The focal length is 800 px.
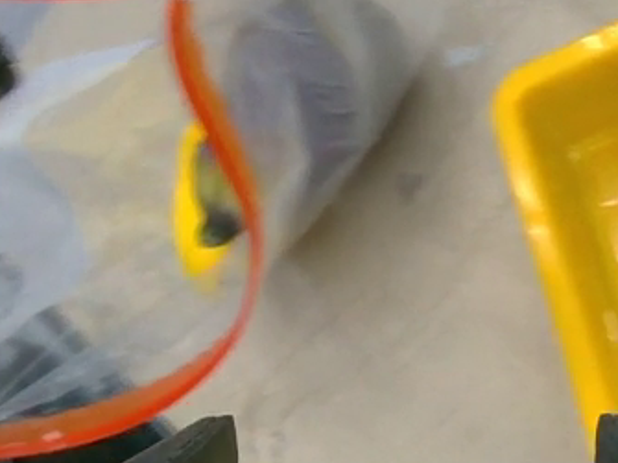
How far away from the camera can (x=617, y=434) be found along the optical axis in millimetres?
123

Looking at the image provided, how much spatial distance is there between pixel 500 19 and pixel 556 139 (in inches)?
3.46

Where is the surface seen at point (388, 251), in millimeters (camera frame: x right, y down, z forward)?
(40, 10, 398)

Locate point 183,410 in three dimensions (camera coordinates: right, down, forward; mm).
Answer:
(-66, 97, 449)

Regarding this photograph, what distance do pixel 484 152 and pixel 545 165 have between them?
0.071 metres

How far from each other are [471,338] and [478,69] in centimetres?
13.3

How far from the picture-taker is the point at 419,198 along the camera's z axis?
1.292 feet

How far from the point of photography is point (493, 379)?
0.353 metres

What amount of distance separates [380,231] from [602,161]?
0.380 ft

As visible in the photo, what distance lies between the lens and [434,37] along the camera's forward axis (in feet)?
1.327

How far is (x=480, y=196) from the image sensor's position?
1.232 ft

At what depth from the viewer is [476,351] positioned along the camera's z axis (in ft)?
1.180

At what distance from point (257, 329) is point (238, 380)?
0.029 m

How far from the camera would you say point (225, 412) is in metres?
0.434

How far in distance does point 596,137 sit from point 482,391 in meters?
0.125

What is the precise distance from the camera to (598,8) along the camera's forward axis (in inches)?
14.24

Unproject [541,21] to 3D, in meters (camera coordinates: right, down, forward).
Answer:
(0.113, -0.102, 0.377)

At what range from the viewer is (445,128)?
1.292ft
